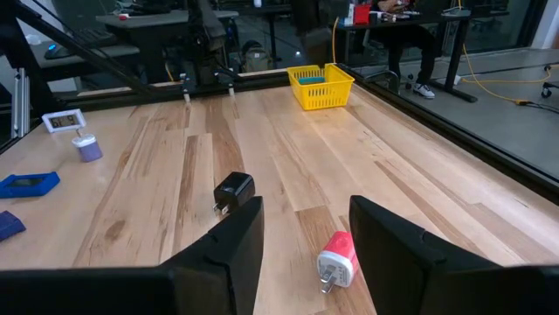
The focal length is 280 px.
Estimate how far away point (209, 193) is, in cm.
36.5
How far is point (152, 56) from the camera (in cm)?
113.8
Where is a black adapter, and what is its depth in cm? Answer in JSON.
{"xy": [233, 192], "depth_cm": 30.9}
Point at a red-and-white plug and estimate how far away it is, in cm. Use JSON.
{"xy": [336, 262], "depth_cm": 22.1}
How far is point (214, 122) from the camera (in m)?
0.585
